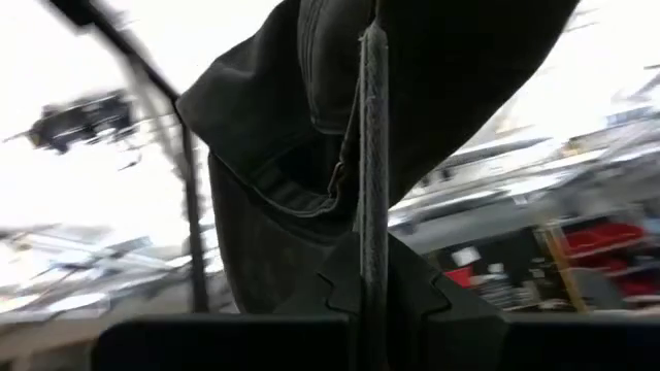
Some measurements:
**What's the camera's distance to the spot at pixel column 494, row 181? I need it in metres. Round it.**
5.02m

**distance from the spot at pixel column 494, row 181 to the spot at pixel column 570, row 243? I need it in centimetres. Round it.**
131cm

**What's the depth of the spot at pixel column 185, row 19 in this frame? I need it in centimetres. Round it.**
212cm

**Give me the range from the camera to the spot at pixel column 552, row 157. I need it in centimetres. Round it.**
491cm

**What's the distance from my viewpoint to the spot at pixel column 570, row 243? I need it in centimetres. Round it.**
462cm

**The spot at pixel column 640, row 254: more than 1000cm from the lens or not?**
Nope

